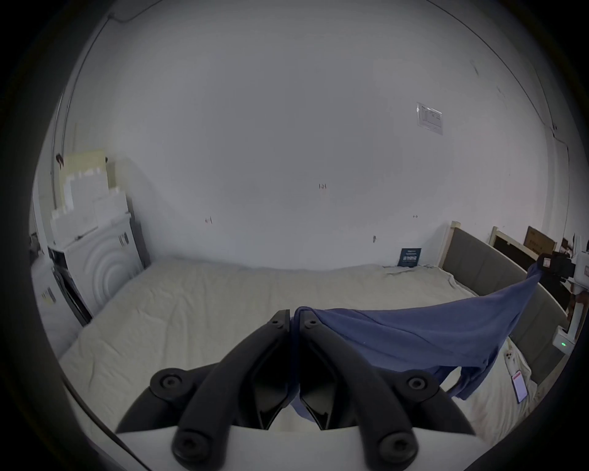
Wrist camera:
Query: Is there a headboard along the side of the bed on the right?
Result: Yes, a grey padded headboard stands at the right side of the bed.
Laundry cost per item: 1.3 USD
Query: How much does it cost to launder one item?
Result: It costs 1.3 USD to launder one item.
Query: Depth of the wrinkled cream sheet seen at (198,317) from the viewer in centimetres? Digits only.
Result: 58
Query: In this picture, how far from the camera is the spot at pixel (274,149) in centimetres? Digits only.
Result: 80
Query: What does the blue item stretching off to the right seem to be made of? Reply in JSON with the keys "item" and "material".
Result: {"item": "blue item", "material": "fabric"}
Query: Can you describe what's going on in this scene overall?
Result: A black gripper is holding a piece of blue cloth above a bed with a pale, wrinkled cover. Behind it is a plain white wall, with some white objects stacked on the left and a headboard on the right. The view is rounded with dark corners, as if seen through a fisheye lens.
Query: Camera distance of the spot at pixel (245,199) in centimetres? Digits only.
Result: 89
